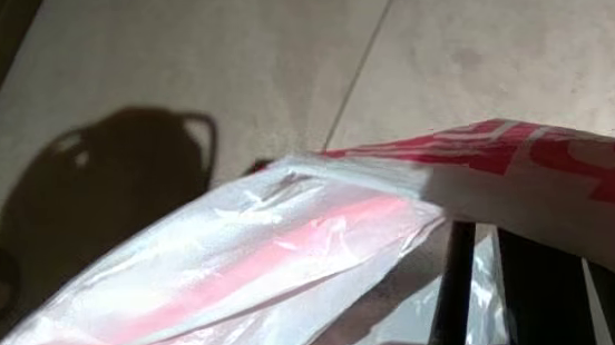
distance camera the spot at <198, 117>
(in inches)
22.1

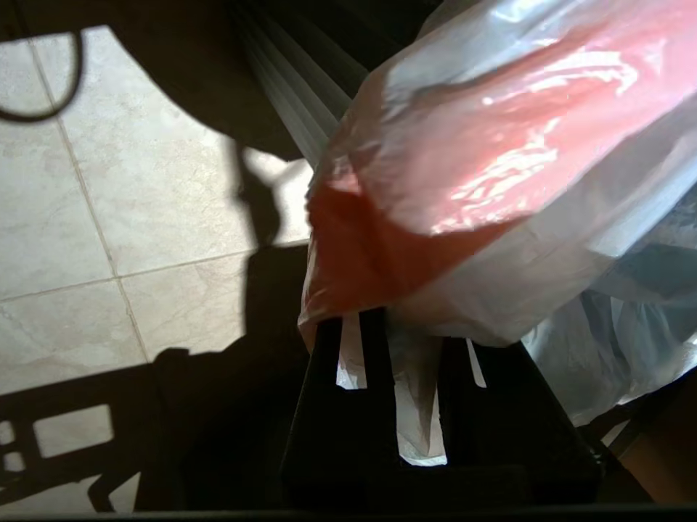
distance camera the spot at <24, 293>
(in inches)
15.1

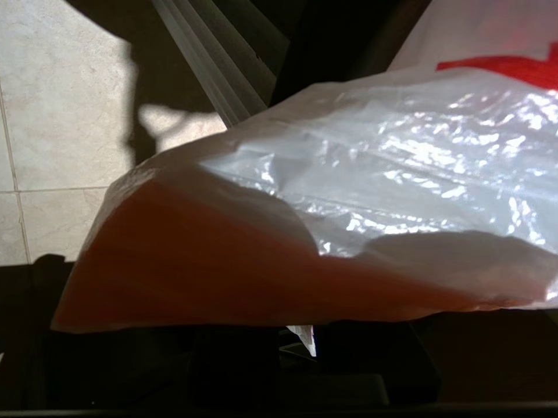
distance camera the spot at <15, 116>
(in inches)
12.7

